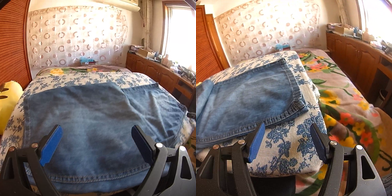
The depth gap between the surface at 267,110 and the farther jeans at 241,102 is 33 millimeters.
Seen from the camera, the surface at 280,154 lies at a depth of 108 millimeters.
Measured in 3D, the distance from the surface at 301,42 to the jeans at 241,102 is 2037 millimeters.
